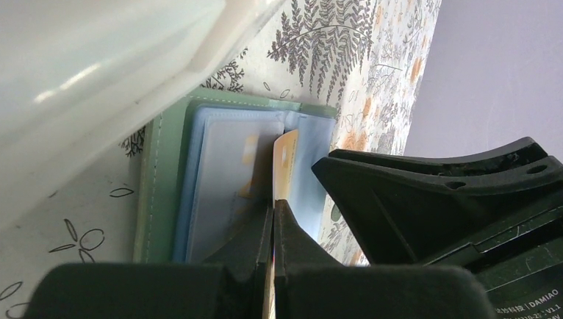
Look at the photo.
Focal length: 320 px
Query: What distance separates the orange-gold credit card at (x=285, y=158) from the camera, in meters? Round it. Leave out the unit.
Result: 0.17
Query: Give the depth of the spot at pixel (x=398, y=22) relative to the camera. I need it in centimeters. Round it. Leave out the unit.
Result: 33
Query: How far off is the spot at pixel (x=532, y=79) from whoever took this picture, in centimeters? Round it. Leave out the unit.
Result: 54
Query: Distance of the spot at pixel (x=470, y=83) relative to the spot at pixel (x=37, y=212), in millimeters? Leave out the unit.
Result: 674
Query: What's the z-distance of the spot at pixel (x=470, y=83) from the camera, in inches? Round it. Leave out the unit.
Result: 23
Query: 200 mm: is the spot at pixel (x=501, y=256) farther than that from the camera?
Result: No.
